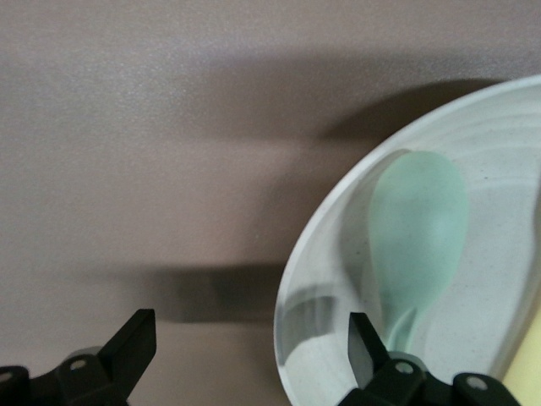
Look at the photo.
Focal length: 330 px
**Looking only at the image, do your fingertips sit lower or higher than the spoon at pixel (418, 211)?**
Lower

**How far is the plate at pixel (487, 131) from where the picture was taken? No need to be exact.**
~0.13 meters

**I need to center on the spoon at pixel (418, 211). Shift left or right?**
Right

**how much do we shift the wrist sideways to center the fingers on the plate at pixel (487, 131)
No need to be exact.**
0.09 meters right

